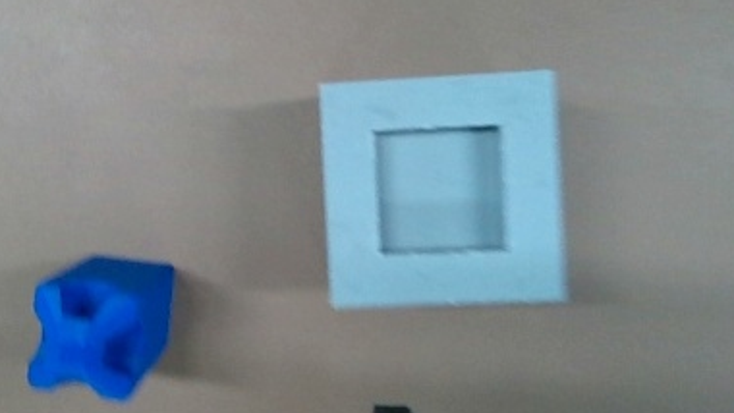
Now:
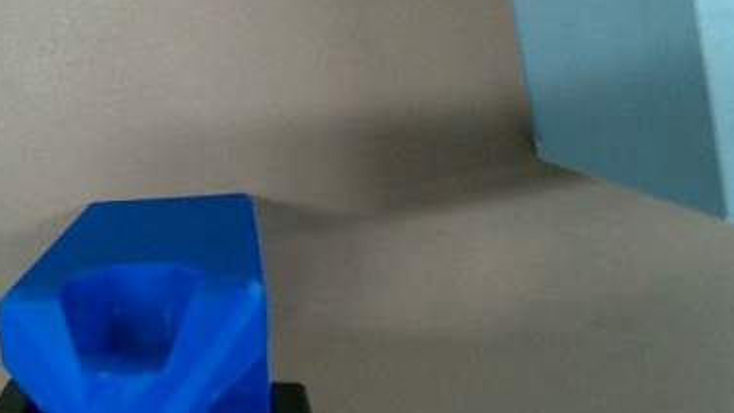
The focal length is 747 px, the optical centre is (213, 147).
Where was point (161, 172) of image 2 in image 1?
[135, 245]
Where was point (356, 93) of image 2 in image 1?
[240, 223]
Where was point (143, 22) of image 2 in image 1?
[140, 168]
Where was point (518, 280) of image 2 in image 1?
[311, 338]
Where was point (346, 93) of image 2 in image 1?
[235, 222]
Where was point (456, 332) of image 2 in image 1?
[274, 360]
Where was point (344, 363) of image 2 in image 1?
[212, 365]
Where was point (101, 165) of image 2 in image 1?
[106, 236]
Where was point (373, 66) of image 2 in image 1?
[251, 211]
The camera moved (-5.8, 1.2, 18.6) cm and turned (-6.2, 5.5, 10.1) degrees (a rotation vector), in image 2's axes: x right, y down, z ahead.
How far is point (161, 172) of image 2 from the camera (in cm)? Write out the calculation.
Same point in image 1: (135, 245)
Lens distortion: small
Corrected for the turn = (135, 245) rotated by (6.2, -5.5, -10.1) degrees = (74, 183)
Shift in x = 74 - 161 = -87 px
Pixels from centre = 74 - 213 = -139 px
Depth = (focal length · move right - pixels from centre · move ahead) / shift = (747 · (-5.8) - (-139) · 18.6) / (-87) = (-4332.6 - (-2585.4)) / (-87) = -1747.2 / (-87) = 20.1 cm
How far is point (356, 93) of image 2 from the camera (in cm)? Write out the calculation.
Same point in image 1: (240, 223)
Lens distortion: small
Corrected for the turn = (240, 223) rotated by (6.2, -5.5, -10.1) degrees = (174, 143)
Shift in x = 174 - 356 = -182 px
Pixels from centre = 174 - 213 = -39 px
Depth = (focal length · move right - pixels from centre · move ahead) / shift = (747 · (-5.8) - (-39) · 18.6) / (-182) = (-4332.6 - (-725.4)) / (-182) = -3607.2 / (-182) = 19.8 cm
